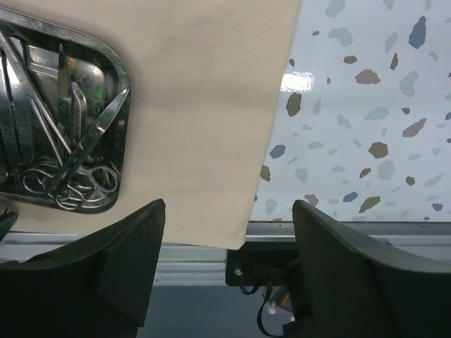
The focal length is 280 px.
(1) how much do we shift the wrist sideways to center the fingers on the tray seen at column 99, row 77
Measure in centimetres.
Solution: Looks like 9.7 cm left.
(2) how much further forward from fingertips to the beige cloth seen at column 204, row 60
Measure in centimetres.
Solution: Approx. 11.4 cm.
(3) Test item: indicate whether the beige cloth seen at column 204, row 60 is located left or right of the gripper.
Solution: Going by the photo, left.
